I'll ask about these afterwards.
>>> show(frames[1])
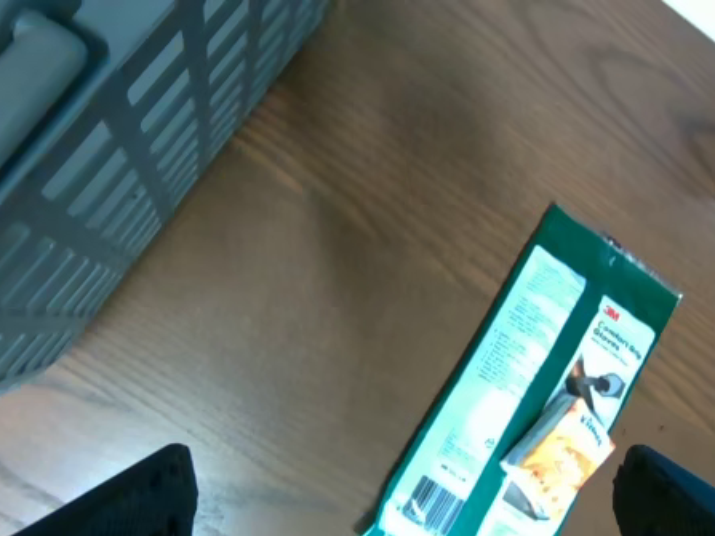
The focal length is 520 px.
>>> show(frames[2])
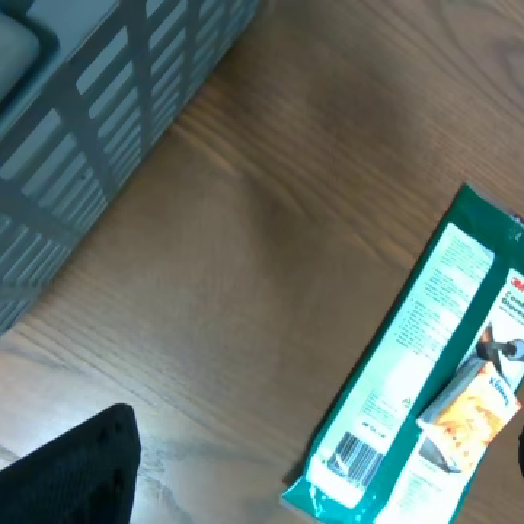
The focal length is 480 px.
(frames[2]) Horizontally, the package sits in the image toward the right.
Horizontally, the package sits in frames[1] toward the right.
